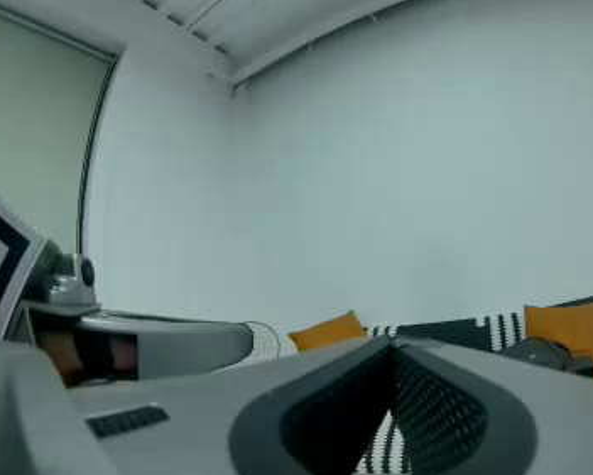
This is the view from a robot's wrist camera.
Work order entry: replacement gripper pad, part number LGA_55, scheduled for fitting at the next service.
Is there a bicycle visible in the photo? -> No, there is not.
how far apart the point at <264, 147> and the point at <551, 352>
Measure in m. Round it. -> 2.2m
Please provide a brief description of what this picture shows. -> The picture shows a close view of grey gripper parts with dark textured inner surfaces, in front of a plain pale wall with orange cushions and black-and-white patterned fabric below it.
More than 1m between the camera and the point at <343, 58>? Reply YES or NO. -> YES
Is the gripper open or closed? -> It appears closed, with the tips meeting.
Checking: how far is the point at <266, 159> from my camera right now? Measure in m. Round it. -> 2.0m
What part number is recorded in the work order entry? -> The recorded part number is LGA_55.
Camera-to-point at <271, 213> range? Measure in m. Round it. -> 1.9m
